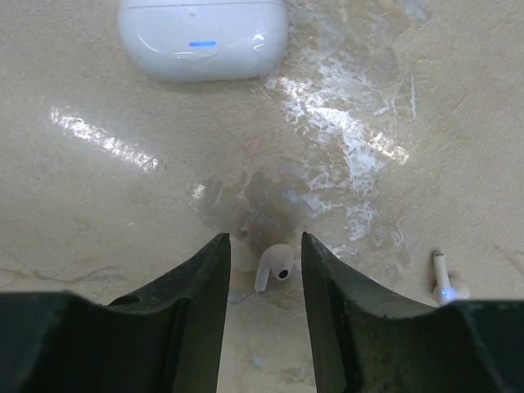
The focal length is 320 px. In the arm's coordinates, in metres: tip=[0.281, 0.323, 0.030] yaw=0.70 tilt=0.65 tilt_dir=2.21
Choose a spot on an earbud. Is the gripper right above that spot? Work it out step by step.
Earbud: at (277, 259)
Spot straight below the gripper: (264, 227)
Offset right in the picture ~ 0.007 m
Offset up in the picture ~ -0.018 m
Picture right, in the arm's axes = (cos(yaw), sin(yaw)) = (cos(0.70), sin(0.70)) = (0.765, 0.644)
Picture up, in the arm's axes = (-sin(yaw), cos(yaw)) = (-0.644, 0.765)
Move = offset right * picture right + offset up * picture up = 0.007 * (0.765, 0.644) + (-0.018) * (-0.644, 0.765) = (0.017, -0.009) m
Goal = tip + move = (0.281, 0.323) + (0.017, -0.009) = (0.298, 0.314) m
Length of the move = sqrt(0.017**2 + (-0.009)**2) = 0.019 m
Lined up (within 0.02 m)? 0.019 < 0.02, so yes
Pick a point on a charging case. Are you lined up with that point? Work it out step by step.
Charging case: at (178, 40)
Spot straight below the gripper: (264, 227)
Offset right in the picture ~ -0.032 m
Offset up in the picture ~ 0.083 m
Picture right, in the arm's axes = (cos(yaw), sin(yaw)) = (cos(0.70), sin(0.70)) = (0.765, 0.644)
Picture up, in the arm's axes = (-sin(yaw), cos(yaw)) = (-0.644, 0.765)
Move = offset right * picture right + offset up * picture up = -0.032 * (0.765, 0.644) + 0.083 * (-0.644, 0.765) = (-0.078, 0.043) m
Goal = tip + move = (0.281, 0.323) + (-0.078, 0.043) = (0.203, 0.366) m
Length of the move = sqrt((-0.078)**2 + 0.043**2) = 0.089 m
Lined up (within 0.02 m)? 0.089 >= 0.02, so no
